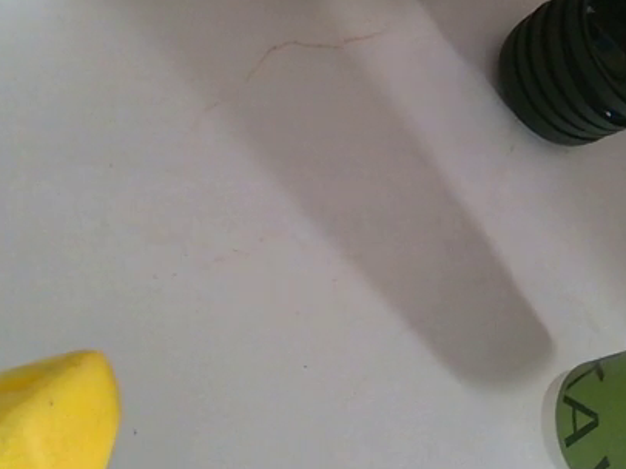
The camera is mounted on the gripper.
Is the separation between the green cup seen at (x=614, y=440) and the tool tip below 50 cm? Yes.
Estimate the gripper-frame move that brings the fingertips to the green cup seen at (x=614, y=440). 9.9 cm to the right, then 16.1 cm down, then 12.0 cm forward.
